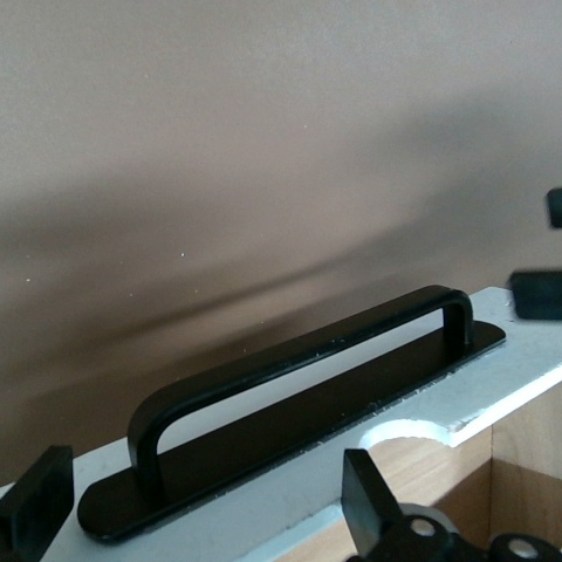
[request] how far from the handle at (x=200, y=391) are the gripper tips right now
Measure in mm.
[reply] approx 24 mm
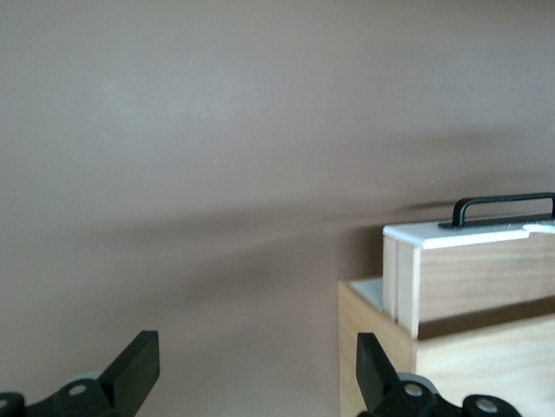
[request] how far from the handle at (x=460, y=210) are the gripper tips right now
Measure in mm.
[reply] approx 327 mm
